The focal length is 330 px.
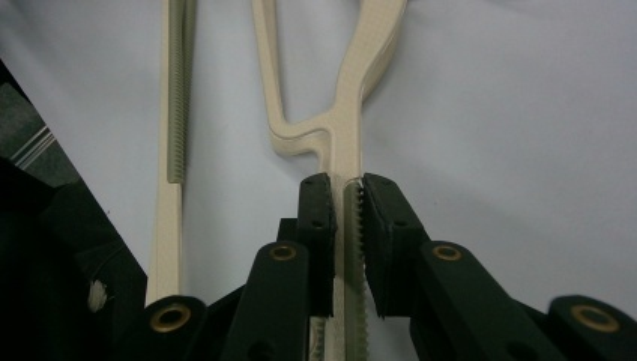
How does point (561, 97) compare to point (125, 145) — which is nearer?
point (561, 97)

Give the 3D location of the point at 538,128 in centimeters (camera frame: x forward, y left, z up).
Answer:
(12.7, -8.7, 2.0)

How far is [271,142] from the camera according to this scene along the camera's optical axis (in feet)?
0.501

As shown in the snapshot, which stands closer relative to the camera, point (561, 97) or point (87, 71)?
point (561, 97)

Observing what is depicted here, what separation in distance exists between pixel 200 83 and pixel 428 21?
122mm

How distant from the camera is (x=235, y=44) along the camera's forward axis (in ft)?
0.602

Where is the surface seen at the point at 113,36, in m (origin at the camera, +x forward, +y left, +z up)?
(0.213, 0.134, 0.094)

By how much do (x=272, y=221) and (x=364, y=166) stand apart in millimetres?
45

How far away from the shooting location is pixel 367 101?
0.149 m

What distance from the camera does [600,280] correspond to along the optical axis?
0.105 m

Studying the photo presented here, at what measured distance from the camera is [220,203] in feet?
0.491

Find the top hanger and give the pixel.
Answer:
(349,151)

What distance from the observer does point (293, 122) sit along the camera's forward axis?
15.3 cm

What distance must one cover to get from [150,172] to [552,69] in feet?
0.621

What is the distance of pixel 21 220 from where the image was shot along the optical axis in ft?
0.882

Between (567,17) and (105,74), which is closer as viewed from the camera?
(567,17)

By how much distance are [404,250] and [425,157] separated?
0.075 meters

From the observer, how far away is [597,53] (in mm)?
132
